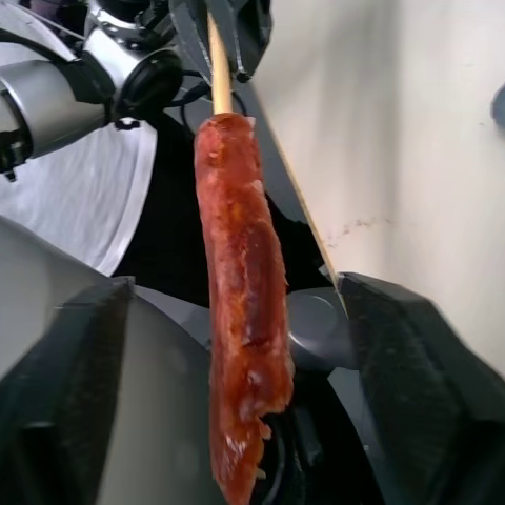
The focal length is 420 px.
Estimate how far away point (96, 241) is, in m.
0.562
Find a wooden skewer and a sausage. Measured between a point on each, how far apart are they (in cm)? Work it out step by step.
Wooden skewer: at (218, 44), depth ≈ 15.1 cm
Sausage: at (250, 367), depth ≈ 8.9 cm
Offset in the image plane ≈ 10.1 cm
Depth offset = 15.1 - 8.9 = 6.2 cm
Distance = √(offset in the image plane² + depth offset²) = √(10.1² + 6.2²) = 11.9 cm
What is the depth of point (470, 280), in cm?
18.4
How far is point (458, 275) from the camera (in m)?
0.188
